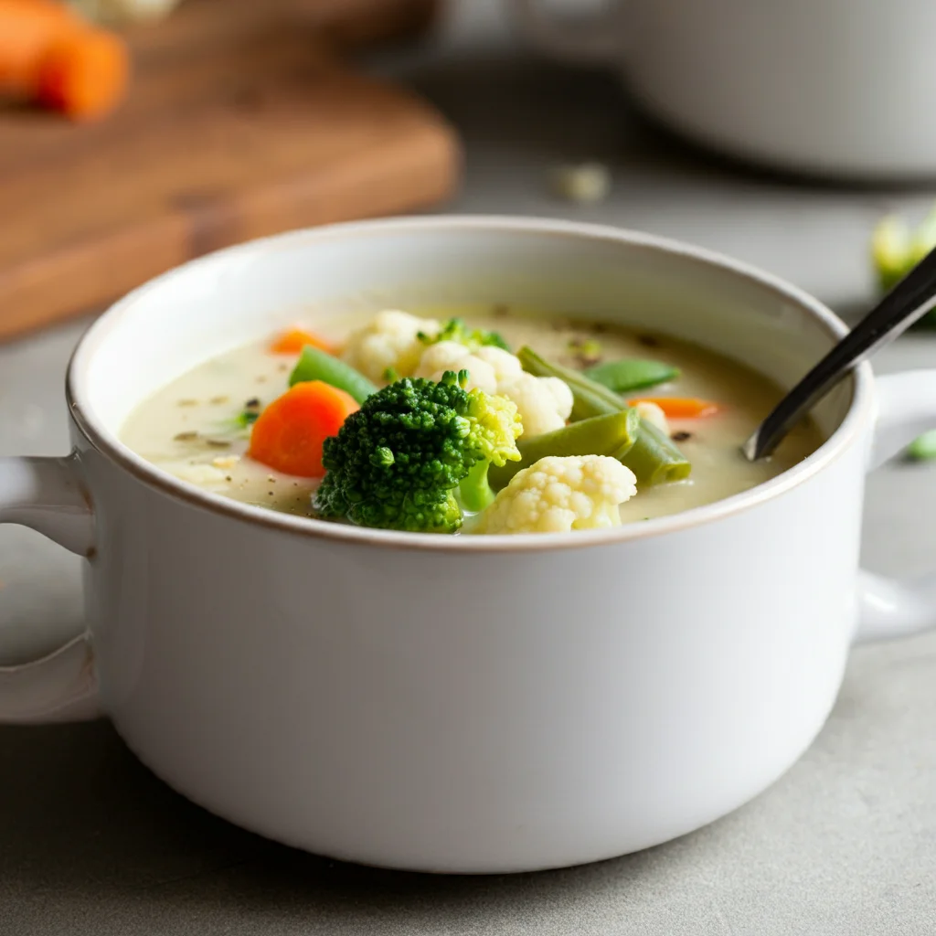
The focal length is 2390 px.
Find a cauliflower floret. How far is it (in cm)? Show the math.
Position in the image: (560, 496)
Endpoints: (465, 528), (635, 479)
Size in the image = √((635 - 465)² + (528 - 479)²) = 177 px
Actual size ≈ 2.5 cm
Depth = focal length × actual size / size in the image = 2390 × 2.5 / 177 = 33.8 cm
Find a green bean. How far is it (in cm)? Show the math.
Position in the image: (606, 401)
Endpoints: (523, 347), (683, 478)
Size in the image = √((683 - 523)² + (478 - 347)²) = 207 px
Actual size ≈ 3.2 cm
Depth = focal length × actual size / size in the image = 2390 × 3.2 / 207 = 36.9 cm
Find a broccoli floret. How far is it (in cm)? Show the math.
Position in the image: (418, 455)
Endpoints: (314, 502), (515, 412)
Size in the image = √((515 - 314)² + (502 - 412)²) = 220 px
Actual size ≈ 3.1 cm
Depth = focal length × actual size / size in the image = 2390 × 3.1 / 220 = 33.7 cm
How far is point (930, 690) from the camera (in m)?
0.400
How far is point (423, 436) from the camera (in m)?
0.340
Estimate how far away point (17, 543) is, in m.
0.435
